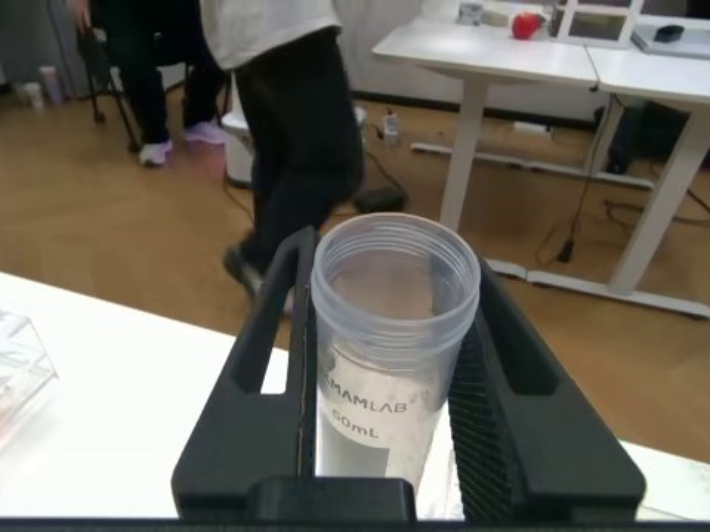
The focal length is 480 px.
> So how far away from us is point column 564, row 249 in this picture in metres?
Looks like 1.81 m.
> How far off is point column 496, row 70 from point column 130, row 194 in metres?
About 1.56 m.
> How long would a straight line from point column 154, row 293 to point column 564, row 249 be in metres?
I get 1.47 m.
> How much further away from here is point column 37, row 64 than point column 154, row 293 in metres?
By about 1.28 m.
